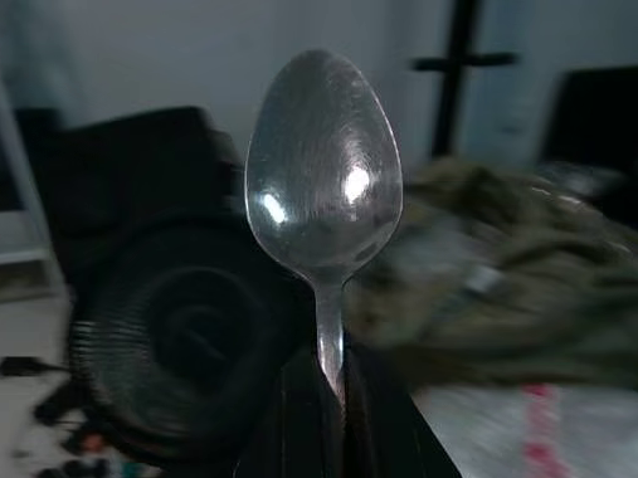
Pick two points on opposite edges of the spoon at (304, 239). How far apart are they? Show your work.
Physical size ~ 3.2 cm
Edges: (256, 239), (388, 239)
Size in pixels = 388 - 256 = 132 px
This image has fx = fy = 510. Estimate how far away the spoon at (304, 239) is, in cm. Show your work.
Depth = focal length * physical size / size in pixels = 510 * 3.2 / 132 = 12.4 cm
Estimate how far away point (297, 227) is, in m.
0.12
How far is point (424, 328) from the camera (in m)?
0.67
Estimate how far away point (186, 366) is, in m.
0.64
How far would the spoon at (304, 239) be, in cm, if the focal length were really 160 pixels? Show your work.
Depth = focal length * physical size / size in pixels = 160 * 3.2 / 132 = 3.9 cm
